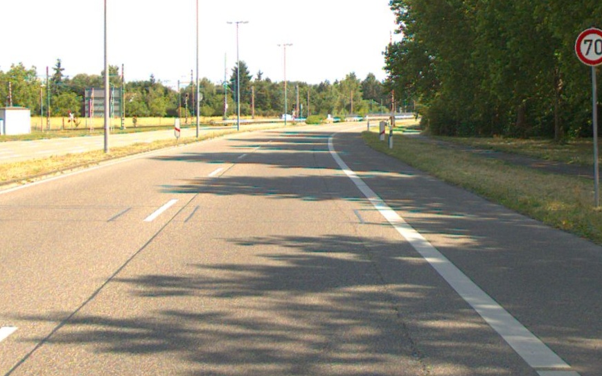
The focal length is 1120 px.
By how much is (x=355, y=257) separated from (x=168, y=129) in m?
50.4

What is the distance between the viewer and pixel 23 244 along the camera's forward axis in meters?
13.4

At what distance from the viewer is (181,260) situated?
12131 millimetres

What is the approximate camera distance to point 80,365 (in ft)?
23.3

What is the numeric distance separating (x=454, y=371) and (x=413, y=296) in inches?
106

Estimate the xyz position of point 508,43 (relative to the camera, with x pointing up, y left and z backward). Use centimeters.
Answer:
(571, -861, -4596)

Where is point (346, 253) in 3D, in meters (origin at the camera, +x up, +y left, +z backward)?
(-0.71, -0.53, -12.86)

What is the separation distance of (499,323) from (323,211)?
32.1 feet

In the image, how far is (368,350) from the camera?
752cm

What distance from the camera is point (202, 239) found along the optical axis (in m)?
14.1

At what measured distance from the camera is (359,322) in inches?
341

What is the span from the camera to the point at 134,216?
56.3ft

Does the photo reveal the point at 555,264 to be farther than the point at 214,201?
No

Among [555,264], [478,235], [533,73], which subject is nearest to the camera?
[555,264]

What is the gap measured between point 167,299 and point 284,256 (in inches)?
120

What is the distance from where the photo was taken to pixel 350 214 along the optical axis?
1783cm

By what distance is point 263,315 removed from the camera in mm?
8845

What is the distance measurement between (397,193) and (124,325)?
14721 mm

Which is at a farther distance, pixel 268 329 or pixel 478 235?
pixel 478 235

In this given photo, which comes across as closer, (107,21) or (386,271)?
(386,271)

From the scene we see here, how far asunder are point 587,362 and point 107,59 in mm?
35103

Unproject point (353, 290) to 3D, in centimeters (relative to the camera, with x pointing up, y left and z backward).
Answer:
(-87, -47, -1005)

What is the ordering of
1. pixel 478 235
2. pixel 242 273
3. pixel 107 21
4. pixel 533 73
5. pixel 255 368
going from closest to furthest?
pixel 255 368, pixel 242 273, pixel 478 235, pixel 107 21, pixel 533 73
